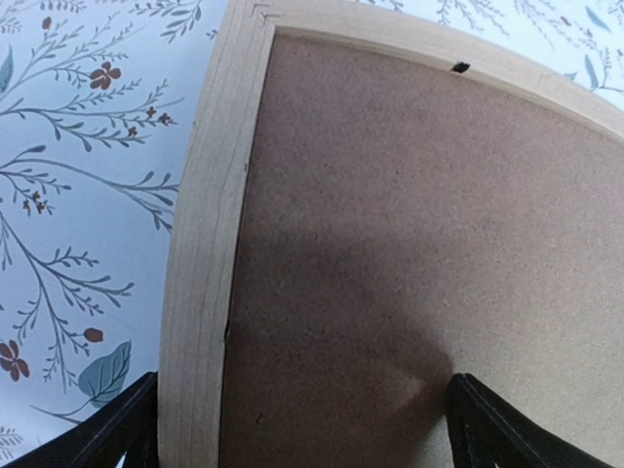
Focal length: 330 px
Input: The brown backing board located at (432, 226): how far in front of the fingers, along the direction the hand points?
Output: 0.03 metres.
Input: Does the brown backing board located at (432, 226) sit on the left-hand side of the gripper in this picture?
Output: No.
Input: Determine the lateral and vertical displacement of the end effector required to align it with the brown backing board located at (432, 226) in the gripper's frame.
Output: Right by 0.04 metres and up by 0.05 metres.
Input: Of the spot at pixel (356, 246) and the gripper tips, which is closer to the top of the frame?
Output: The spot at pixel (356, 246).
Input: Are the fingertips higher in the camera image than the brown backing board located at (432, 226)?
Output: No.
